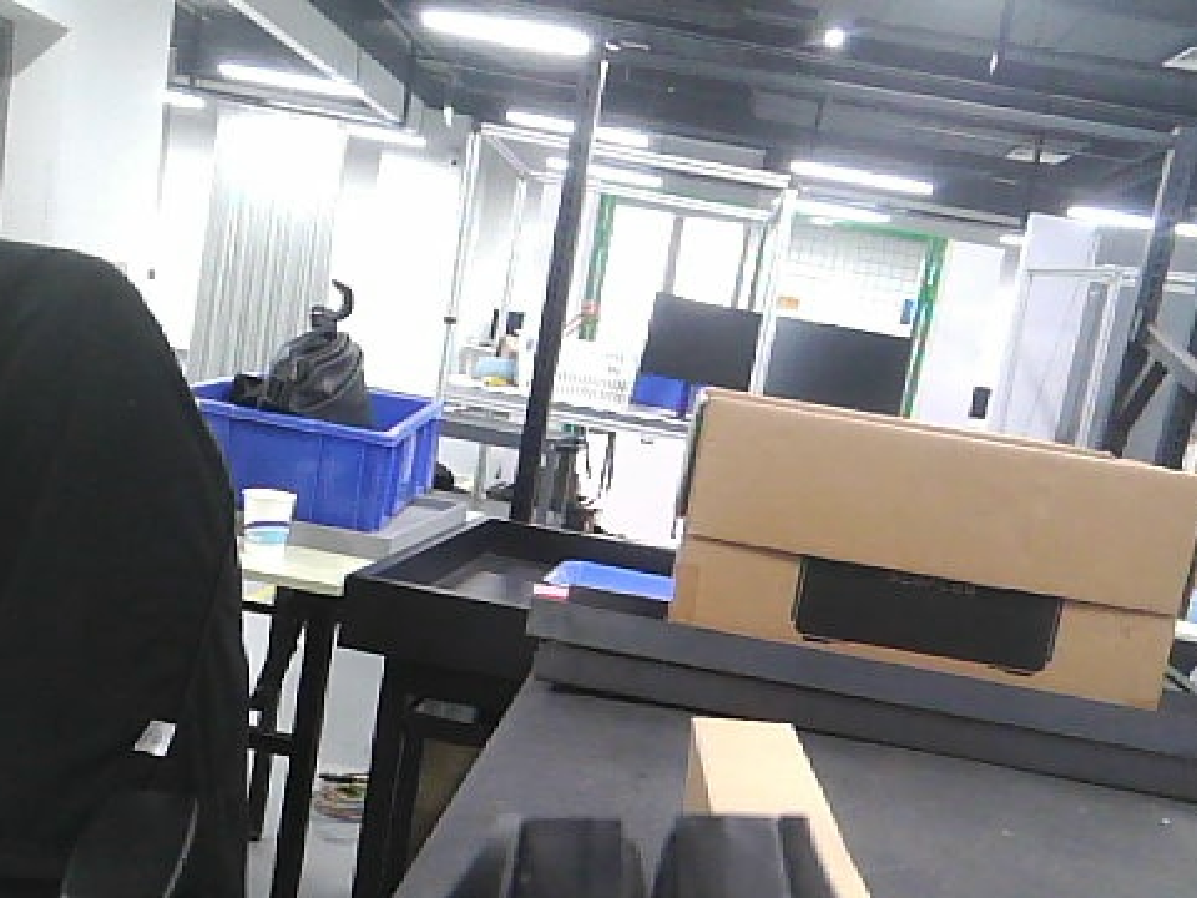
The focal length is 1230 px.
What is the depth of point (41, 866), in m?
1.087
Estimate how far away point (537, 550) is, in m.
2.152
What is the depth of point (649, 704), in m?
1.190
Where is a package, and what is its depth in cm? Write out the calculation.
Pixel: (1001, 560)
Edges: (685, 499), (1186, 592)
Apparent size = √((1186 − 685)² + (592 − 499)²) = 510 px
Physical size ≈ 47.3 cm
Depth = focal length × physical size / apparent size = 1230 × 47.3 / 510 = 114.1 cm
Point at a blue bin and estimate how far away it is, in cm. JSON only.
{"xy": [352, 475], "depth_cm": 183.9}
